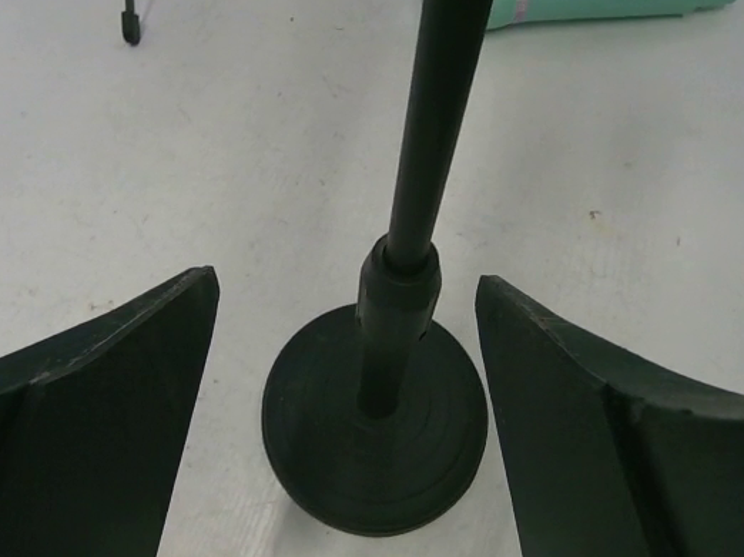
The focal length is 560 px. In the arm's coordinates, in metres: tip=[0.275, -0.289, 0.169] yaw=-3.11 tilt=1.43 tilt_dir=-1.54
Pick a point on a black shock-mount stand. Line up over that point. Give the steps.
Black shock-mount stand: pixel (375, 413)
Going straight down, the gripper lands at: (357, 404)
Offset right in the image ~ 0.008 m
Offset up in the image ~ -0.003 m
Image right, in the arm's axes = (cos(yaw), sin(yaw)) = (cos(-3.11), sin(-3.11)) = (-1.000, -0.032)
Image up, in the arm's axes = (-sin(yaw), cos(yaw)) = (0.032, -1.000)
Move = offset right * image right + offset up * image up = 0.008 * (-1.000, -0.032) + (-0.003) * (0.032, -1.000) = (-0.008, 0.003) m
Target = tip + move = (0.275, -0.289) + (-0.008, 0.003) = (0.267, -0.286) m
Distance to move = sqrt((-0.008)**2 + 0.003**2) = 0.009 m
Lined up already (within 0.02 m)? 0.009 < 0.02, so yes
